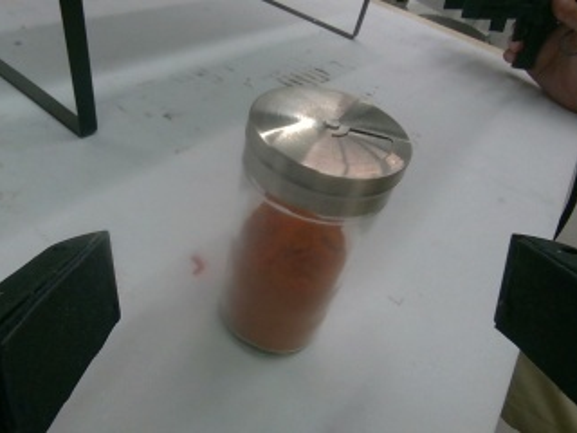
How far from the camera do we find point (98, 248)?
0.078 meters

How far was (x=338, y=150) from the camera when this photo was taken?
10.6 cm

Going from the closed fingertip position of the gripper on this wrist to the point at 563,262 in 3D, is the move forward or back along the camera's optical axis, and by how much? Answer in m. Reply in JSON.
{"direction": "back", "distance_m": 0.039}

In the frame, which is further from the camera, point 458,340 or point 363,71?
point 363,71

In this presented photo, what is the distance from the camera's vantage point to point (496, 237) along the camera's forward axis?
26.8cm

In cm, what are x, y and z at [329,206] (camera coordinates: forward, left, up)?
(10.5, -1.1, 0.3)

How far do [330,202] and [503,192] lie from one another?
258 mm

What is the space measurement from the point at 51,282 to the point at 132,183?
17.1cm

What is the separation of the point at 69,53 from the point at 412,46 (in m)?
0.441

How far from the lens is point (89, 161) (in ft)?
0.750

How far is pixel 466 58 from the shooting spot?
52.9 cm

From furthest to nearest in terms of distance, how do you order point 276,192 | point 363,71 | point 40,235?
point 363,71, point 40,235, point 276,192

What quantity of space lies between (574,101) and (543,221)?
0.253m

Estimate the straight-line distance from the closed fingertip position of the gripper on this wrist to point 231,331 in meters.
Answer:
0.077

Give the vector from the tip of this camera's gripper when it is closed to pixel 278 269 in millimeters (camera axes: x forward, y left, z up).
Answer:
(16, 6, -10)

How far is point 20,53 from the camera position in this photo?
11.72 inches

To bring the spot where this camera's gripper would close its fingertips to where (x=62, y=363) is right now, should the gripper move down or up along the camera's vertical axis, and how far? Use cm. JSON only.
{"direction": "down", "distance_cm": 1.8}

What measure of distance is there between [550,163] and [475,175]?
0.100m

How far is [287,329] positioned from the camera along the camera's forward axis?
0.154 m

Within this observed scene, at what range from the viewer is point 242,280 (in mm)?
145

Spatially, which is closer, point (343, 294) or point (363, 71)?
point (343, 294)

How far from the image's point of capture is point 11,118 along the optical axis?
0.240 metres

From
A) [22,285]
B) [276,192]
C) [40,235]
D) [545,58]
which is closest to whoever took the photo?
[22,285]

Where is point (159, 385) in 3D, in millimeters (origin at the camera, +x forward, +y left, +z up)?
(150, 51, -66)

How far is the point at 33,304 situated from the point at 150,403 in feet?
0.342

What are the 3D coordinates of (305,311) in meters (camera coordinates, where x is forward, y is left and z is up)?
(0.147, -0.006, -0.035)

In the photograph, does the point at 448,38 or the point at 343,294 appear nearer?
the point at 343,294
